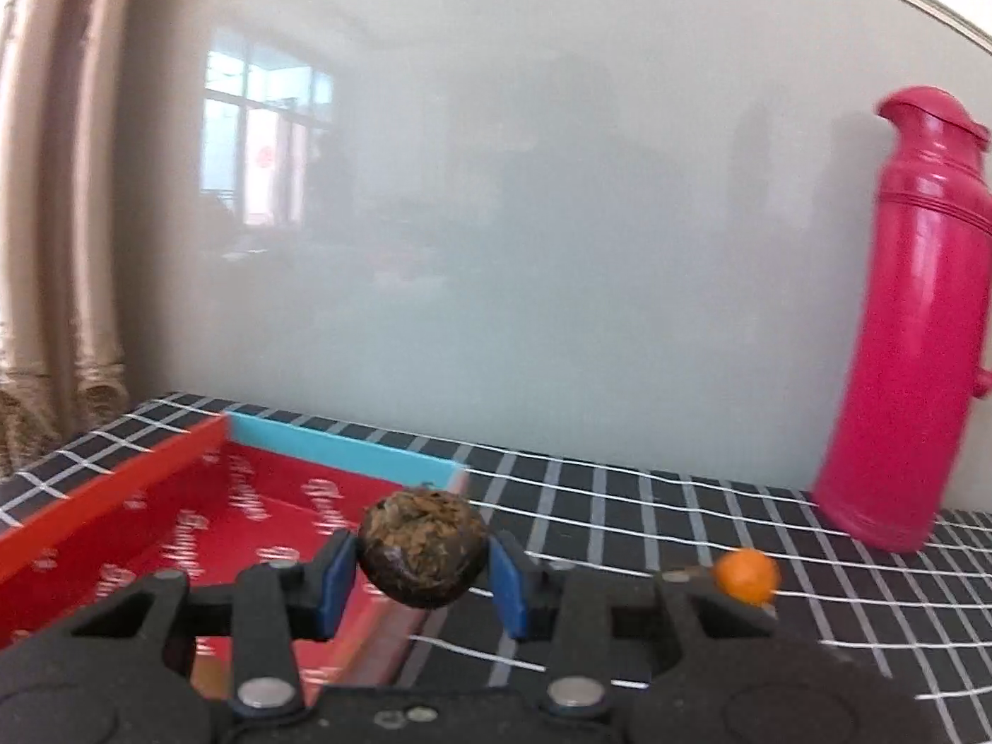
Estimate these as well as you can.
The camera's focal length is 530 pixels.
Prompt: To correct an aim that landed on the dark wrinkled fruit near (422, 541) when the small orange near (747, 573) was the target, which way in the image should it move, left or right?
Response: Right

Prompt: When the wrist drifts right in the image from above the small orange near (747, 573), is it going toward or away from the dark wrinkled fruit near (422, 541)?
Response: Away from

